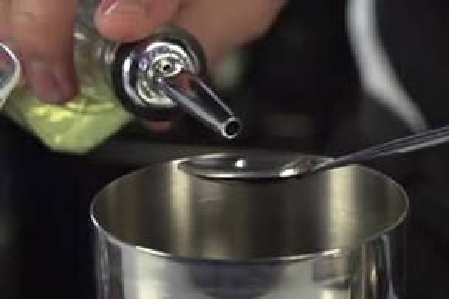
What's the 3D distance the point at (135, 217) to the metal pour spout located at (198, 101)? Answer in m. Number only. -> 0.049
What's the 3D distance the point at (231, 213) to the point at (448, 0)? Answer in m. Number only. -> 0.236
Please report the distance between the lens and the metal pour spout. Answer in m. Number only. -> 0.637
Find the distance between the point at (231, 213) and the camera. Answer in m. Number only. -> 0.622
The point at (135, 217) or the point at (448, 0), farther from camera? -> point at (448, 0)
